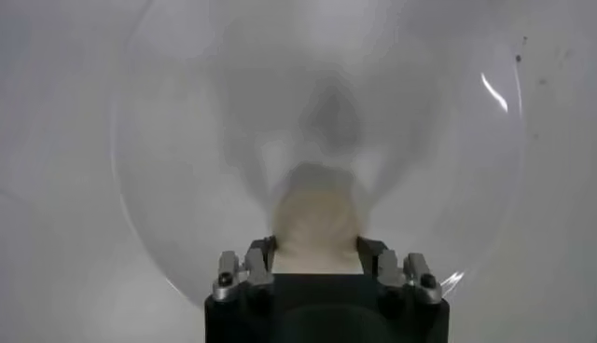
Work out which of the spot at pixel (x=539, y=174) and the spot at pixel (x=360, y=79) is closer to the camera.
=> The spot at pixel (x=360, y=79).
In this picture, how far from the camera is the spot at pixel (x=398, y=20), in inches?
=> 9.4 in.
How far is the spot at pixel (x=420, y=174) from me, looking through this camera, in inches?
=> 10.3 in.
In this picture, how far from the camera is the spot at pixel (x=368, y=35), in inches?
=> 9.4 in.
